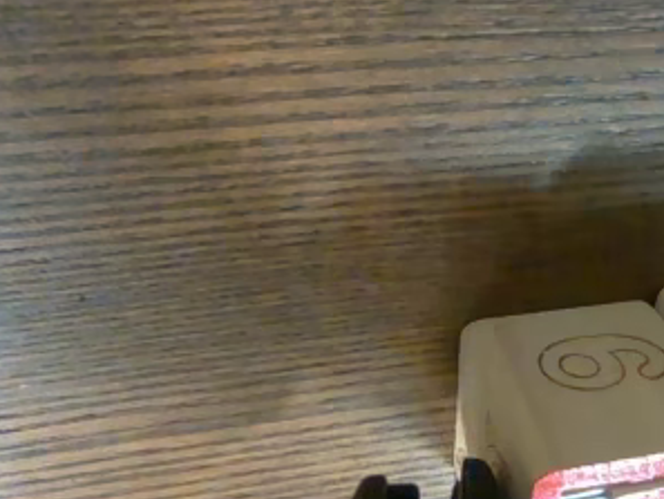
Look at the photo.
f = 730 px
Operator: How far away does the point at (65,354) sit from the point where this was shot?
a. 10 centimetres
b. 22 centimetres
Robot: a
Operator: How far off is the point at (414,426) from whoever took this picture?
a. 11 centimetres
b. 23 centimetres
Robot: a
Operator: Depth estimate for the point at (593,403), please.
a. 68 centimetres
b. 17 centimetres
c. 34 centimetres
d. 9 centimetres
Robot: d
Operator: Less than 10 centimetres from the camera: is that where the point at (653,399) is?
a. Yes
b. No
Robot: a
